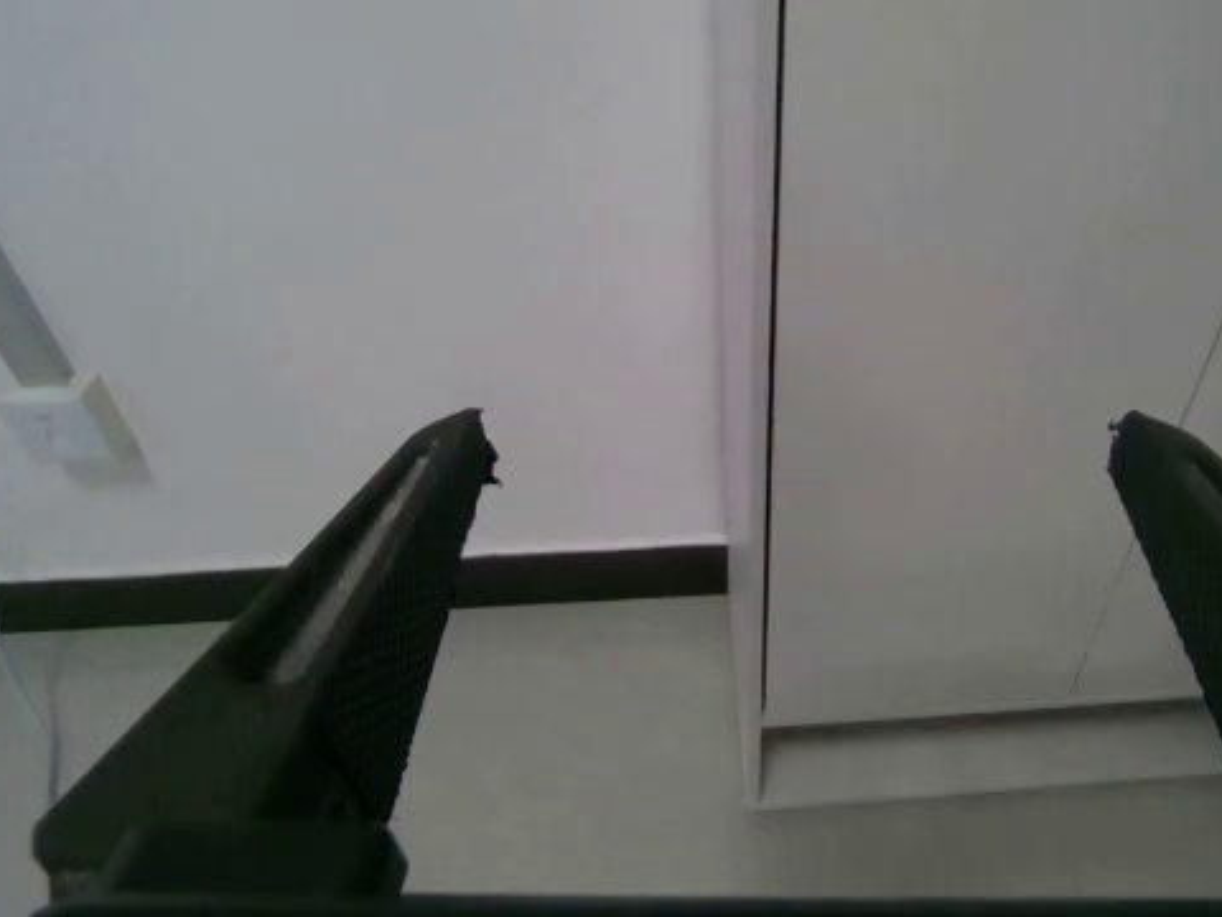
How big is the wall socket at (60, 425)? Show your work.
Physical size ≈ 7.5 cm
Edges: (17, 435), (117, 413)
Apparent size = √((117 − 17)² + (435 − 413)²) = 102 px
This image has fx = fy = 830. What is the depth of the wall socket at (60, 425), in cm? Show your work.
Distance from the camera = focal length × physical size ÷ apparent size = 830 × 7.5 ÷ 102 = 61.0 cm
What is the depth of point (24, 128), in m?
0.535
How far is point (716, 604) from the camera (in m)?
0.815
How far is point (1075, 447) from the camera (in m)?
0.455
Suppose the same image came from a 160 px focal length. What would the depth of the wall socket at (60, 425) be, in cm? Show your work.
Distance from the camera = focal length × physical size ÷ apparent size = 160 × 7.5 ÷ 102 = 11.8 cm
